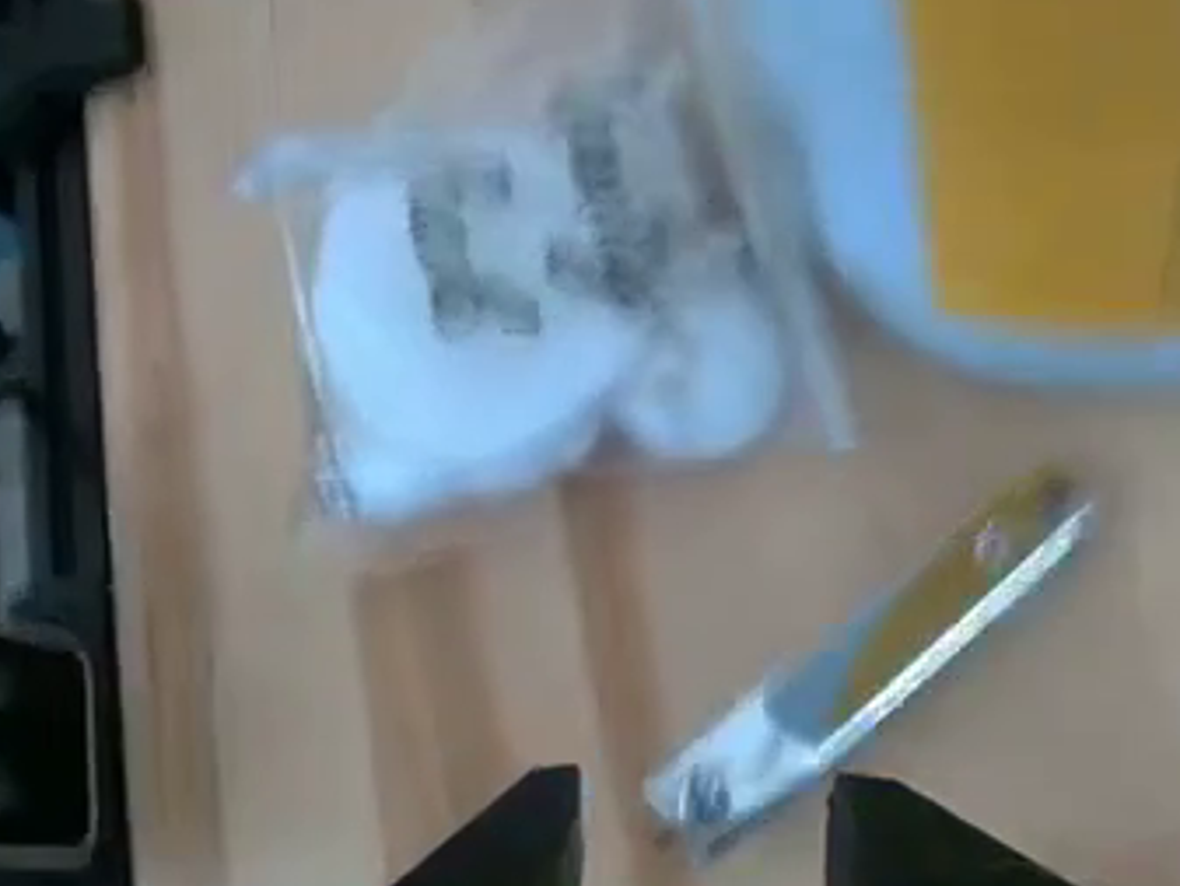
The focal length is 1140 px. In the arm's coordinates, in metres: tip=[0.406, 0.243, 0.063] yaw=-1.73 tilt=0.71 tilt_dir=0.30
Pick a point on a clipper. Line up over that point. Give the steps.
Clipper: pixel (870, 663)
Going straight down, the gripper lands at: (833, 849)
Error right in the image ≈ 0.008 m
Error up in the image ≈ 0.028 m
Image right, in the arm's axes = (cos(yaw), sin(yaw)) = (cos(-1.73), sin(-1.73)) = (-0.159, -0.987)
Image up, in the arm's axes = (-sin(yaw), cos(yaw)) = (0.987, -0.159)
Move = error right × image right + error up × image up = 0.008 × (-0.159, -0.987) + 0.028 × (0.987, -0.159) = (0.026, -0.012) m
Target = tip + move = (0.406, 0.243) + (0.026, -0.012) = (0.432, 0.231) m
Length of the move = √(0.026² + (-0.012)²) = 0.029 m
Lined up already (within 0.02 m)? 0.029 ≥ 0.02, so no
